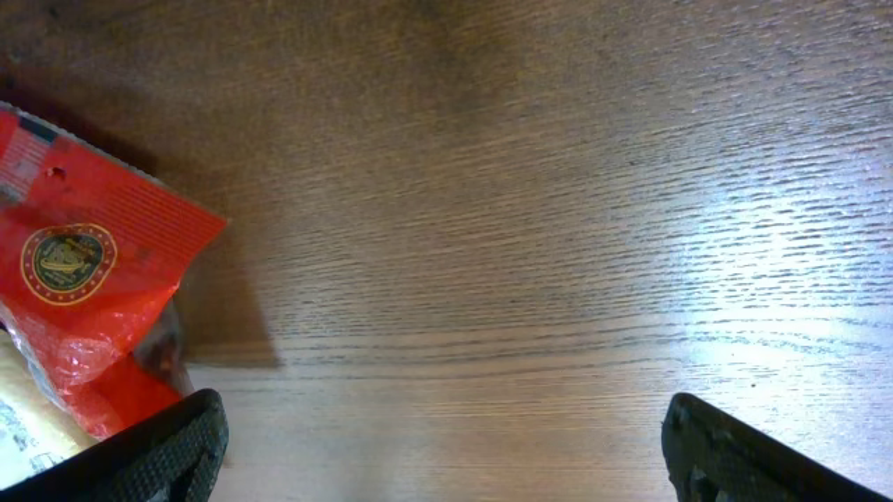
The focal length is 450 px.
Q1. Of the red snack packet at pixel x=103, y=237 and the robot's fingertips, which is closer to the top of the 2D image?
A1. the red snack packet at pixel x=103, y=237

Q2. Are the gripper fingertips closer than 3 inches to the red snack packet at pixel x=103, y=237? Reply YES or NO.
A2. NO

